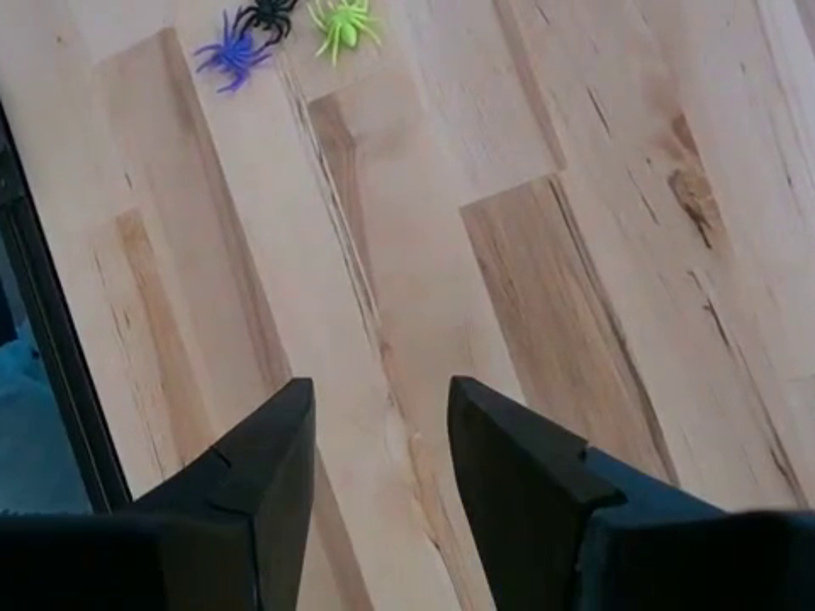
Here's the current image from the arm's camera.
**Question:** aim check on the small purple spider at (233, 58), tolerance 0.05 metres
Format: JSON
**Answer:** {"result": false}

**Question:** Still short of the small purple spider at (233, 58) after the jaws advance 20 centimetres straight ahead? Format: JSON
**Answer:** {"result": false}

